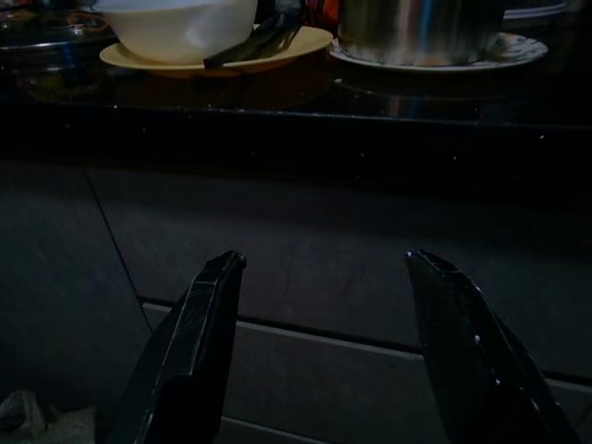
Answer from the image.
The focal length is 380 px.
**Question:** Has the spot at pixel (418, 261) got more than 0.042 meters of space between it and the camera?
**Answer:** yep

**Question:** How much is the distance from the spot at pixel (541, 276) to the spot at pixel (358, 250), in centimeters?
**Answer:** about 14.0 centimeters

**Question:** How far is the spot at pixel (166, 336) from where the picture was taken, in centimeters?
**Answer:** about 7.4 centimeters

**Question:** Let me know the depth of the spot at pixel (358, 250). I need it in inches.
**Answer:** about 12.5 inches

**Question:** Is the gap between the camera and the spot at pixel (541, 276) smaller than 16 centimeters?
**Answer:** nope

